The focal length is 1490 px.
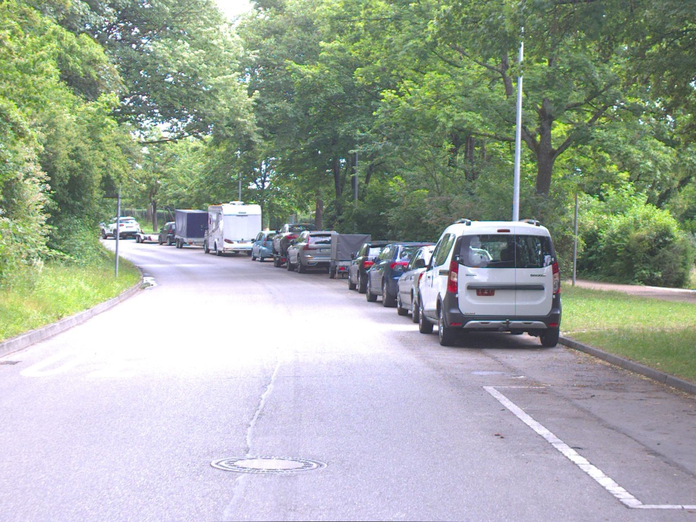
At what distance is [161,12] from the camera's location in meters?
51.2

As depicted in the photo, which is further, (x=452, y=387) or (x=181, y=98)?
(x=181, y=98)

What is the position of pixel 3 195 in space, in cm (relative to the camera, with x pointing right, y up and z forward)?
(-616, 117, 2656)

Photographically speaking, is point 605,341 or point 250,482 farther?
point 605,341

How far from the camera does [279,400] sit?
1418 centimetres

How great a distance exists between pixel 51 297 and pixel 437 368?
1010 centimetres

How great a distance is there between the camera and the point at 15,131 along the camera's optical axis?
69.6ft

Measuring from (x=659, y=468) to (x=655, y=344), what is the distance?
908 centimetres

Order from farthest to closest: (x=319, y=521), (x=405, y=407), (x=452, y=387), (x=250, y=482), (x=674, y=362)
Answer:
1. (x=674, y=362)
2. (x=452, y=387)
3. (x=405, y=407)
4. (x=250, y=482)
5. (x=319, y=521)

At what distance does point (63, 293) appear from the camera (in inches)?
1079

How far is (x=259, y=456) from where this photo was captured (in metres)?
10.5

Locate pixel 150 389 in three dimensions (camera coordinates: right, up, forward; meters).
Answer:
(-1.98, -1.28, 14.91)

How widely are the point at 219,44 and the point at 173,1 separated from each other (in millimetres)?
5186

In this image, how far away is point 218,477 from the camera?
9.52 metres

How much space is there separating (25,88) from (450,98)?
18084 millimetres

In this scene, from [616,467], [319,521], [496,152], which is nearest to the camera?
[319,521]

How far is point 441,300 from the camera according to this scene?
902 inches

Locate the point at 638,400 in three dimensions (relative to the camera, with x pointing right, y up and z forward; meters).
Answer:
(2.83, -1.35, 14.59)

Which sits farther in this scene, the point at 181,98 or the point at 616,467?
the point at 181,98

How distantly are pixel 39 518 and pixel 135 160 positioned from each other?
32.4 meters

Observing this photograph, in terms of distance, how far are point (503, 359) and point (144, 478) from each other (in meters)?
10.7

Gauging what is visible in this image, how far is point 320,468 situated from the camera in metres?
10.0

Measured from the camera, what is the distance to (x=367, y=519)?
827 centimetres
